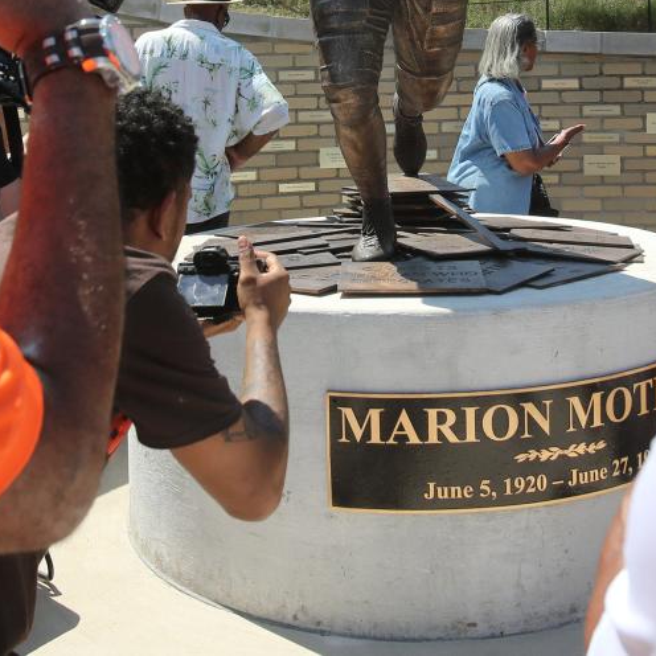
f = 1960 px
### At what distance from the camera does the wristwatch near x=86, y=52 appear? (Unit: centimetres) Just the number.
128

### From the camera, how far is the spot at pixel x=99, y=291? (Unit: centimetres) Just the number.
125

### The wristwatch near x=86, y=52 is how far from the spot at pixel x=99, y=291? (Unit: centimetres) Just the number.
16

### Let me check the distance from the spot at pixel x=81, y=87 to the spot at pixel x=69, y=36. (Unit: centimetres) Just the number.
3

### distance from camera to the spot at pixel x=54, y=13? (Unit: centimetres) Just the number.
127

